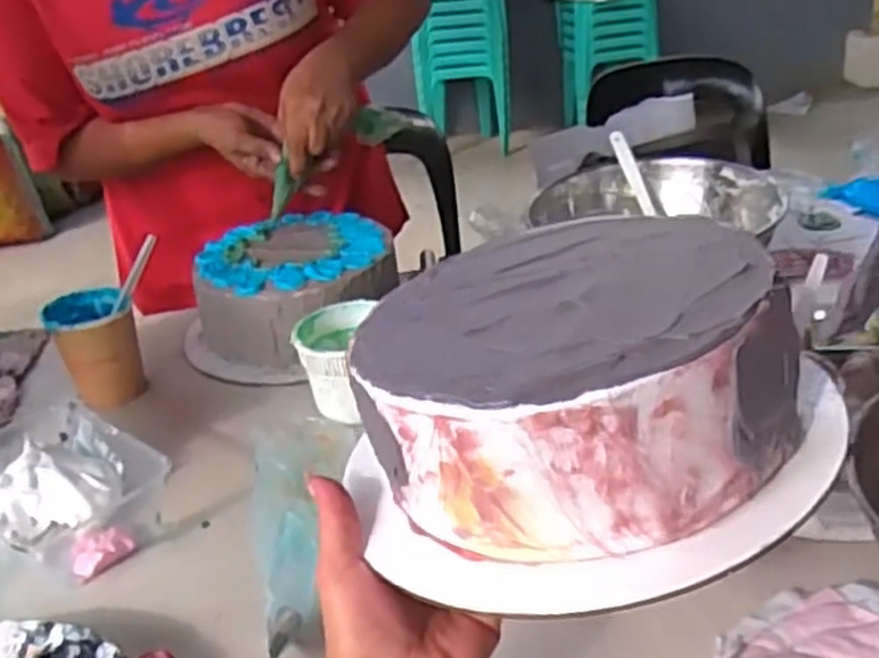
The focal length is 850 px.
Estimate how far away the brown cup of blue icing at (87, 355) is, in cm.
79.1
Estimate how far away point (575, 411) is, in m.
0.363
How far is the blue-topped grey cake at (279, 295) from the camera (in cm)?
86.4
